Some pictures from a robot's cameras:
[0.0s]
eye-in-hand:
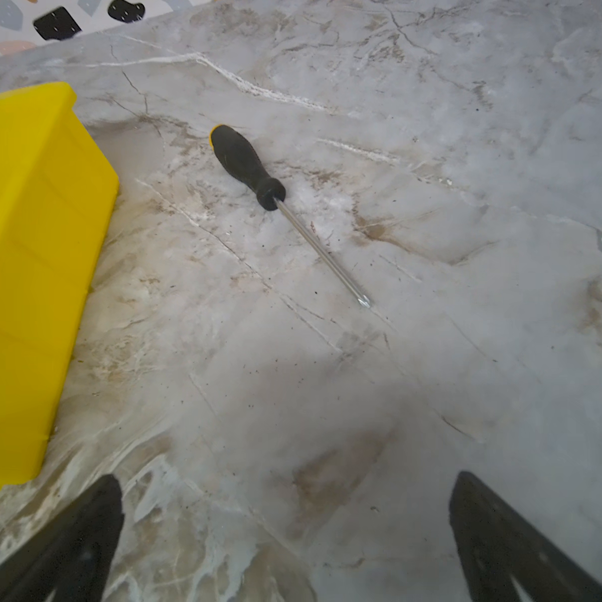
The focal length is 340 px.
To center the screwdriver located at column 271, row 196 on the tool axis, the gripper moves 0.8 cm to the left and 4.0 cm up.
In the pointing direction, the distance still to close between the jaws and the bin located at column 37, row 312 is 10.9 cm.
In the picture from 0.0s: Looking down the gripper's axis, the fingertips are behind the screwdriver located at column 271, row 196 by 18.0 cm.
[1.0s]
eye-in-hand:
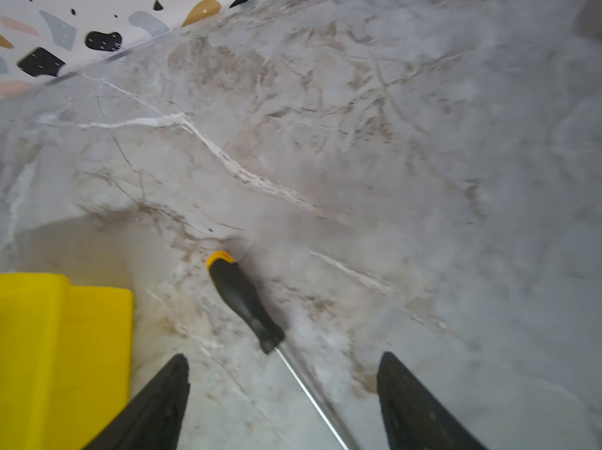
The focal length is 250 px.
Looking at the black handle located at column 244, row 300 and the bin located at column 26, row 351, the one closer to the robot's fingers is the black handle.
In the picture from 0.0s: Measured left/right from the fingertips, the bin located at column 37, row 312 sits 14.1 cm to the left.
